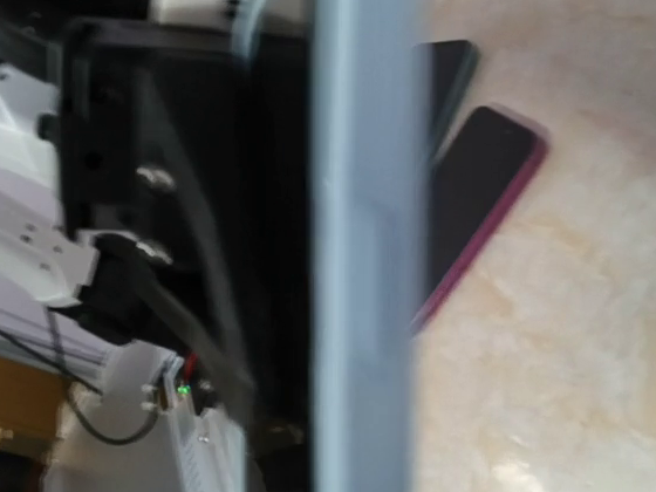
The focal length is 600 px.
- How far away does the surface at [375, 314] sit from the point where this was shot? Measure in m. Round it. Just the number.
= 0.07
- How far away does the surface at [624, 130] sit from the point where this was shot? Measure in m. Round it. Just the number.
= 0.29
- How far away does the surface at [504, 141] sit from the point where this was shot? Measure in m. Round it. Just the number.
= 0.34
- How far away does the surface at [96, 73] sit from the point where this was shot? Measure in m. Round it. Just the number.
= 0.13
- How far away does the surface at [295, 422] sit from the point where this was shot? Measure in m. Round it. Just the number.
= 0.10
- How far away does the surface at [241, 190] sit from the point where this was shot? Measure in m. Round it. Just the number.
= 0.11
